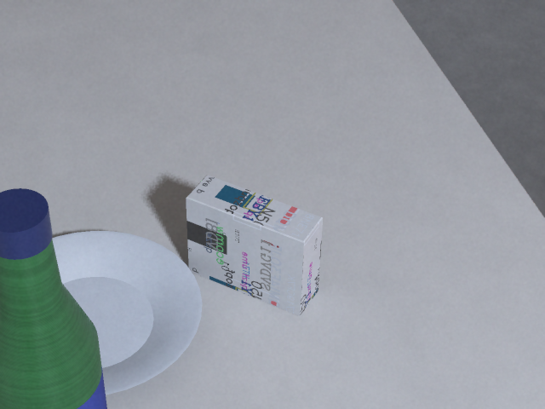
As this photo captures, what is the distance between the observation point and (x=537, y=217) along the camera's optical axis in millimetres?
868

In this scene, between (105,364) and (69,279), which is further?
(69,279)

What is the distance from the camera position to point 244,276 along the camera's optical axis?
31.12 inches

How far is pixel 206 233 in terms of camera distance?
78.3 cm

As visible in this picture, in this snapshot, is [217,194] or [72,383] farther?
[217,194]

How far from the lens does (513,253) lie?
0.84 m

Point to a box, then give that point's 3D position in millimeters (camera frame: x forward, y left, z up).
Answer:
(254, 244), at (765, 12, -27)

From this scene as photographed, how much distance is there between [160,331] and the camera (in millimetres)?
765

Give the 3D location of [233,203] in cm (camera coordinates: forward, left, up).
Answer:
(76.7, 2.6, 0.1)

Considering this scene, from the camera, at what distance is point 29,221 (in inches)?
20.32

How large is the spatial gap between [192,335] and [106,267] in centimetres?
9.7

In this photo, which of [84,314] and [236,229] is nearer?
[84,314]

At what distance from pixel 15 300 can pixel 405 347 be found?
0.32 m

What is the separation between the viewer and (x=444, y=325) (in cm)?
78.5

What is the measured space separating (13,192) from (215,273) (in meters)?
0.29

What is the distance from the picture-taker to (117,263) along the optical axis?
2.657 ft

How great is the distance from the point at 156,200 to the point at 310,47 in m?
0.24

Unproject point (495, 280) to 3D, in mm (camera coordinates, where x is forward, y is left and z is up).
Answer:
(817, -159, -55)
